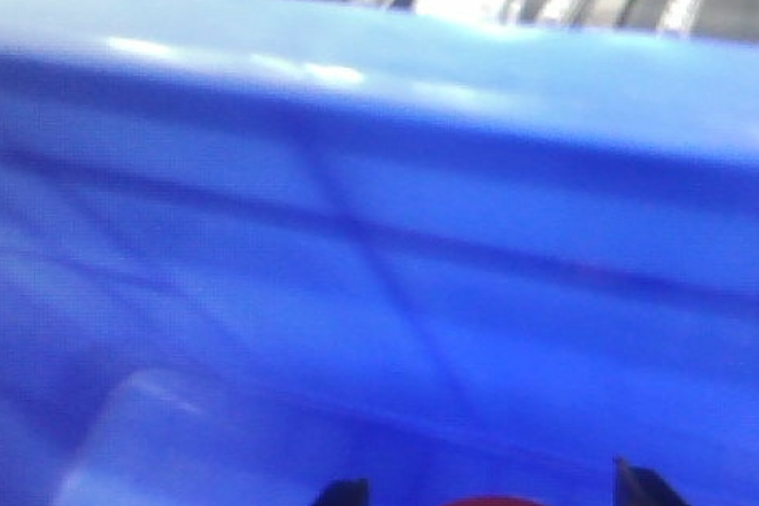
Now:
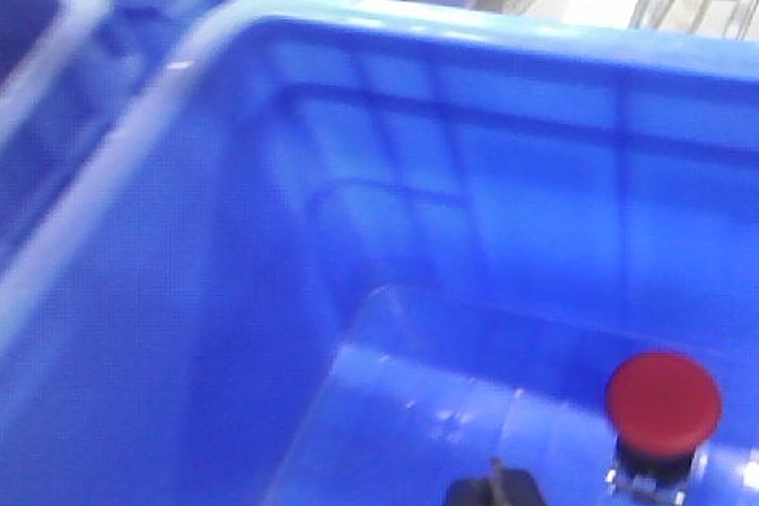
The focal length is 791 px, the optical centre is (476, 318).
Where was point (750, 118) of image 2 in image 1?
[591, 209]
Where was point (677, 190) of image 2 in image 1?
[493, 306]
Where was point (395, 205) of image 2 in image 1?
[81, 282]
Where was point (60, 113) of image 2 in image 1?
out of view
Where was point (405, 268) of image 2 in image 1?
[155, 351]
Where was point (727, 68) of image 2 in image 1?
[517, 106]
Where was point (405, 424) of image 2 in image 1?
out of view
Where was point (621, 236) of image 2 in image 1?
[429, 351]
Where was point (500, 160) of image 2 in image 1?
[181, 239]
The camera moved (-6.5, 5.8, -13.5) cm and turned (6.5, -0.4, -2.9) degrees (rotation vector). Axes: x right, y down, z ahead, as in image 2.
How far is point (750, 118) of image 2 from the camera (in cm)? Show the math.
In image 1: (591, 209)
Lens distortion: small
Without the rotation = (591, 209) rotated by (-6.5, 0.4, 2.9) degrees = (599, 305)
Shift in y = 305 - 118 = 187 px
Pixels from centre = 305 - 318 = -13 px
Depth = (focal length * move down - pixels from centre * move ahead) / shift = (791 * 5.8 - (-13) * (-13.5)) / 187 = (4587.8 - 175.5) / 187 = 4412.3 / 187 = 23.6 cm
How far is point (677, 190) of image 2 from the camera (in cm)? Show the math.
In image 1: (493, 306)
Lens distortion: small
Without the rotation = (493, 306) rotated by (-6.5, 0.4, 2.9) degrees = (497, 397)
Shift in y = 397 - 190 = 207 px
Pixels from centre = 397 - 318 = 79 px
Depth = (focal length * move down - pixels from centre * move ahead) / shift = (791 * 5.8 - 79 * (-13.5)) / 207 = (4587.8 - (-1066.5)) / 207 = 5654.3 / 207 = 27.3 cm
